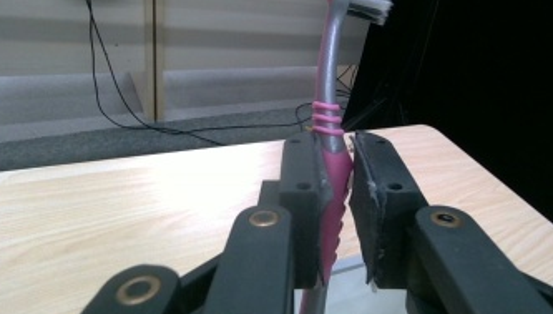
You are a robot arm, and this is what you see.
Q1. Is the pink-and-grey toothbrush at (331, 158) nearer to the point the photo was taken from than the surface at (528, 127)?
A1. Yep

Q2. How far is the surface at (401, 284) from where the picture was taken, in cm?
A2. 8.2

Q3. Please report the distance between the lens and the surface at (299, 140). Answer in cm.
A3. 9.8

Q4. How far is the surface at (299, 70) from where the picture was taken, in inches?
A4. 71.3

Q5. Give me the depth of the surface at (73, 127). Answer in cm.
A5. 142.1

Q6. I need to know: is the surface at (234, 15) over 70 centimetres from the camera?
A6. Yep

